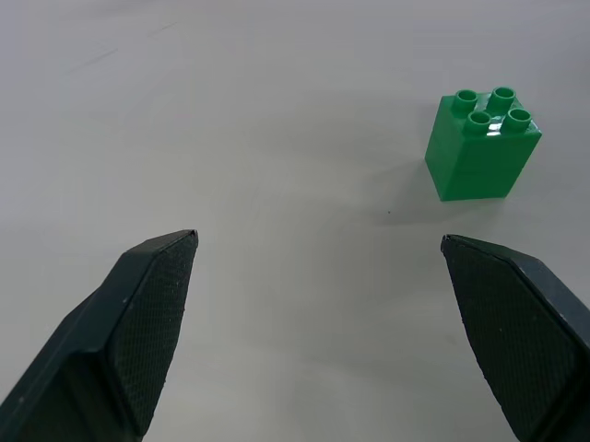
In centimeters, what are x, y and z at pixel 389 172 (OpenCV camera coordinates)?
(5.0, -2.7, 19.4)

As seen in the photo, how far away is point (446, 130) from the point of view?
17.3cm

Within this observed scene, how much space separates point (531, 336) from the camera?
6.5 cm

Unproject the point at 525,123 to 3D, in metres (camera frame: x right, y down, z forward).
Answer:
(0.096, -0.041, 0.150)

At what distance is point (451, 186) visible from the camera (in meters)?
0.175

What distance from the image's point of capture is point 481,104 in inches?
6.61

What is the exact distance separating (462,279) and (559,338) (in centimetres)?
3.2

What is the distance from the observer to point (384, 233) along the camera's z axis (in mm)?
170

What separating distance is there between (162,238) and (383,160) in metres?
0.141

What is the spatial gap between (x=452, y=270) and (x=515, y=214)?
9.6 cm

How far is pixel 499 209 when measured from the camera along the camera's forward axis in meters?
0.173

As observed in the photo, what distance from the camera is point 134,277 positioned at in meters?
0.067

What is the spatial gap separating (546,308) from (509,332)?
0.034 feet

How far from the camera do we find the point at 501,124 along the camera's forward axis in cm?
15.7

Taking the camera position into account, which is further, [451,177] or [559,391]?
[451,177]

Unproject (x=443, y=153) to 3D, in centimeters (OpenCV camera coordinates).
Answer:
(7.3, -3.4, 17.8)

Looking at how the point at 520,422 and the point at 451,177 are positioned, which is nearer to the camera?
the point at 520,422

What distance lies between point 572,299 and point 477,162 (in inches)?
4.46

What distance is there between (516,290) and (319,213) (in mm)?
117

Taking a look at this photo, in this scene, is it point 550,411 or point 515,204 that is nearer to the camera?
point 550,411

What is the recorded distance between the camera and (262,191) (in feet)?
0.628
